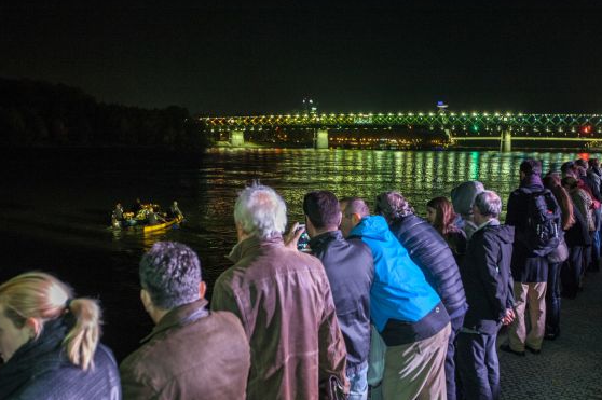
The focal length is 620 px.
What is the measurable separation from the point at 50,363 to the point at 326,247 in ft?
6.74

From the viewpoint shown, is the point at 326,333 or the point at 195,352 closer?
the point at 195,352

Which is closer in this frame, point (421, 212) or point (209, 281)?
point (209, 281)

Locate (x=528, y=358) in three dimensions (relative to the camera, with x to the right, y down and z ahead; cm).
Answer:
(246, 172, 661)

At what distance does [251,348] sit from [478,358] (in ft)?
8.49

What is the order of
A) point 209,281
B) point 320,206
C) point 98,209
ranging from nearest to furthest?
1. point 320,206
2. point 209,281
3. point 98,209

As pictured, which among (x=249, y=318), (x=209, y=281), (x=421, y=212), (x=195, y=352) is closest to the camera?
(x=195, y=352)

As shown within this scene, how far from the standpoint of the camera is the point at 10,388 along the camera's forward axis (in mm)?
2334

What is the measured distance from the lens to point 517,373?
6.22 m

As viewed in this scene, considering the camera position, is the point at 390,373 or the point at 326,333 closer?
the point at 326,333

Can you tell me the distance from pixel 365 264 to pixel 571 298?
5.73 meters

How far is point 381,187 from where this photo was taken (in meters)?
59.8

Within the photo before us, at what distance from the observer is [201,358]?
107 inches

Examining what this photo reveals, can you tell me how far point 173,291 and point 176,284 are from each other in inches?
1.5

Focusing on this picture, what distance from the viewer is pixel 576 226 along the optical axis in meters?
8.46

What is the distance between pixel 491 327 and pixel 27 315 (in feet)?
12.8

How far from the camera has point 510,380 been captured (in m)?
6.06

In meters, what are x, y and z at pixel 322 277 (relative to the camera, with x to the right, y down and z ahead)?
(0.12, 0.46, 3.60)

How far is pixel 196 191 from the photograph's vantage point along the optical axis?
2277 inches

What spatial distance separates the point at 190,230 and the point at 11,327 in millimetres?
31158

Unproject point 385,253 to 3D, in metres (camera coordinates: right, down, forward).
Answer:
(0.60, 0.38, 4.37)

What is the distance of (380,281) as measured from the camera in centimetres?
440

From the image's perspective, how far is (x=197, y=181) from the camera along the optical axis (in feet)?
233
